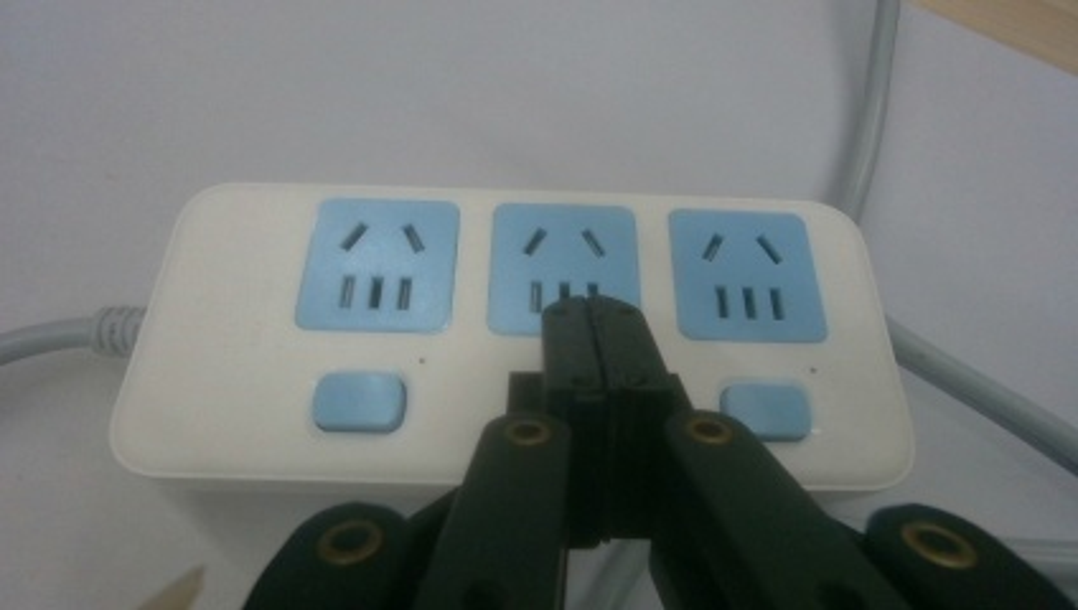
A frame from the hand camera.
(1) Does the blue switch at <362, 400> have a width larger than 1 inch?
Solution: Nope
